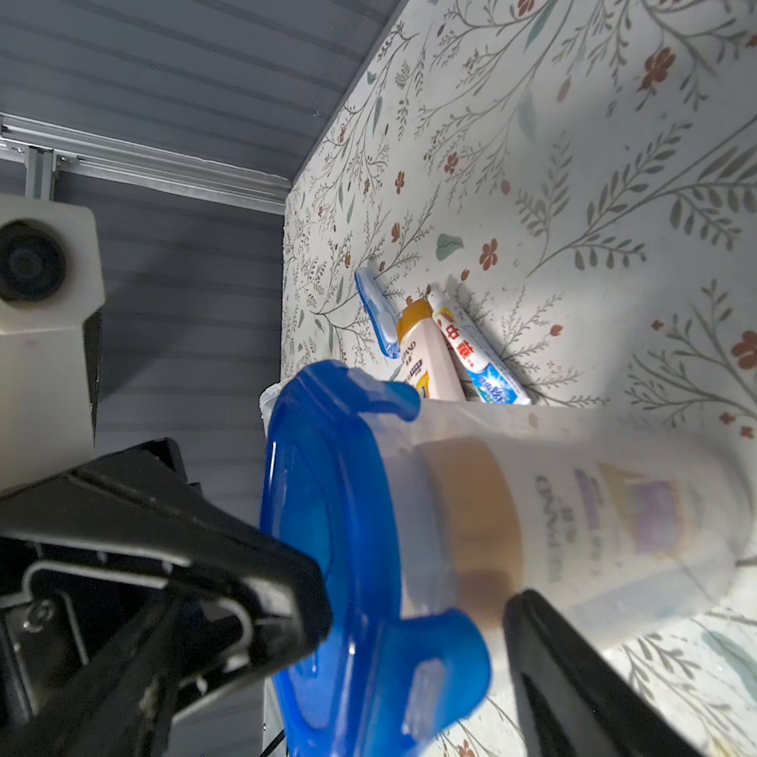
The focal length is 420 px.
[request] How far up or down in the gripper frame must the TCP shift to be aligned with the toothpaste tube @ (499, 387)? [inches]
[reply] 1.0 inches down
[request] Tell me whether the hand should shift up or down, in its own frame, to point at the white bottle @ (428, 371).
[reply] Down
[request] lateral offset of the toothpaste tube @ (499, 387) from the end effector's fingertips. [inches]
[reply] 3.1 inches to the right
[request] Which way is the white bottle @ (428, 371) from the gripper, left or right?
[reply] Right
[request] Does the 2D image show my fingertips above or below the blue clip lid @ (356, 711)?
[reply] Above
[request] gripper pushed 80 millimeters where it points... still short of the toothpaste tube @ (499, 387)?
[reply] Yes
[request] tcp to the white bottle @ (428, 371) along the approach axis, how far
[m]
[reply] 0.183 meters
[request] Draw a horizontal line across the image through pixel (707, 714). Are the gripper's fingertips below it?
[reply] No
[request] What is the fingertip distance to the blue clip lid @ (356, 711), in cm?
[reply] 1.7 centimeters
